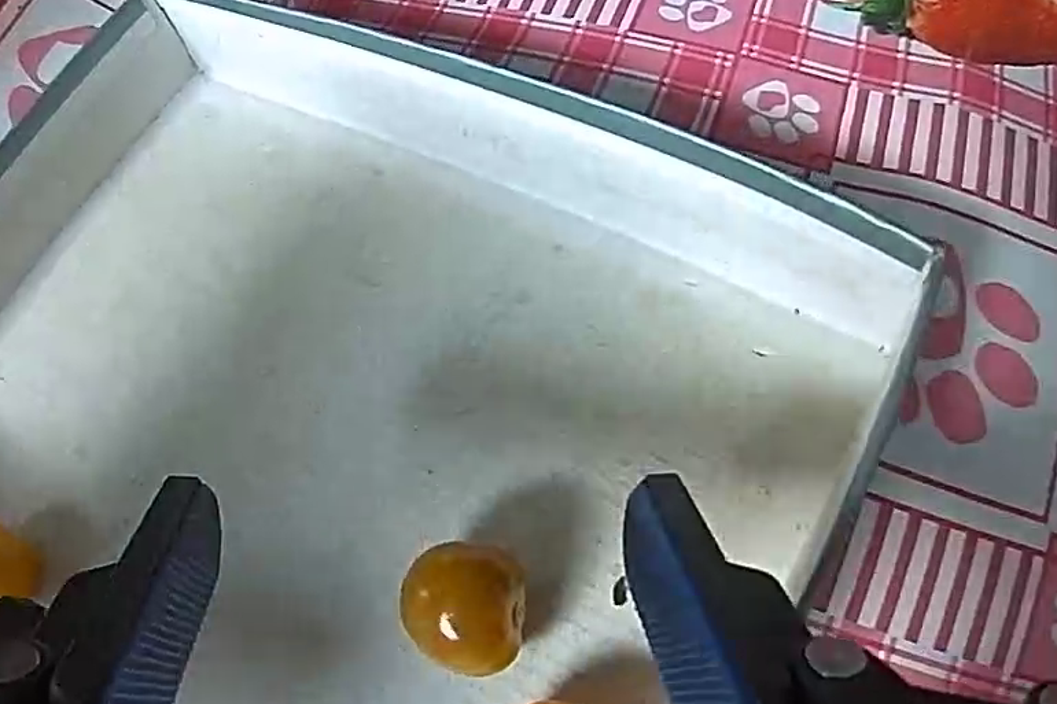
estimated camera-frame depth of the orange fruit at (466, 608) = 13.5 cm
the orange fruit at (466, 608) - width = 2.2 cm
